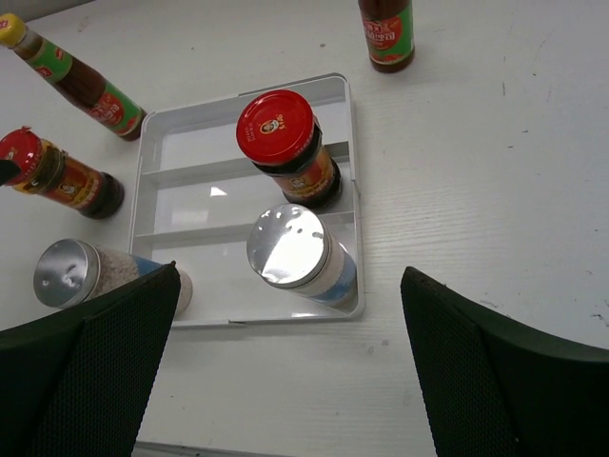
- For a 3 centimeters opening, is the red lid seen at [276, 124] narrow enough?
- no
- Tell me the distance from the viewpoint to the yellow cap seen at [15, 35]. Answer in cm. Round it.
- Roughly 38 centimeters.
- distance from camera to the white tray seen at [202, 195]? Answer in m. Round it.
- It's 0.47 meters away.
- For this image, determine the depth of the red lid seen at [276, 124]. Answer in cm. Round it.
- The red lid seen at [276, 124] sits about 30 centimeters away.
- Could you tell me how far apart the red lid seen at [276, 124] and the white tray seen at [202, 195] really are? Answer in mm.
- It comes to 204 millimeters.
